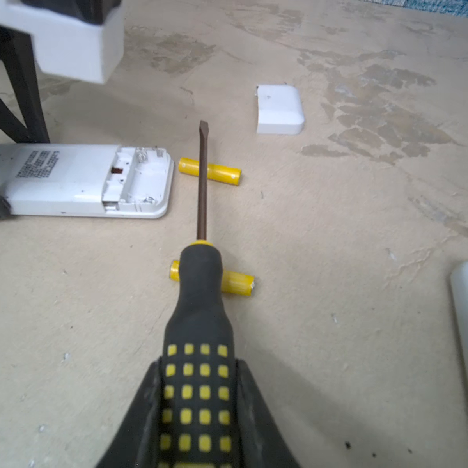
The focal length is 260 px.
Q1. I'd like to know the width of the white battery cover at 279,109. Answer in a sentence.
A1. In reality, the white battery cover at 279,109 is 0.036 m wide.

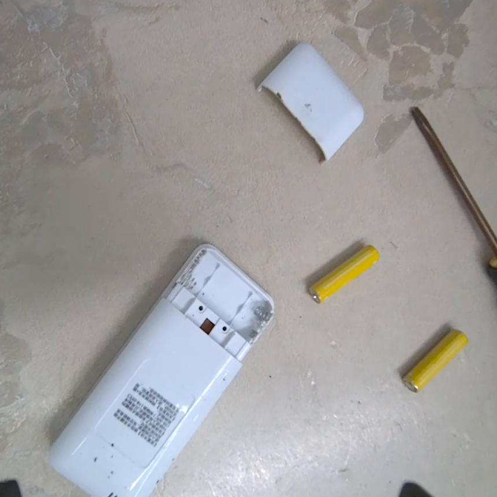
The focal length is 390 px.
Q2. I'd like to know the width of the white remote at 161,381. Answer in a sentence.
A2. In reality, the white remote at 161,381 is 0.054 m wide.

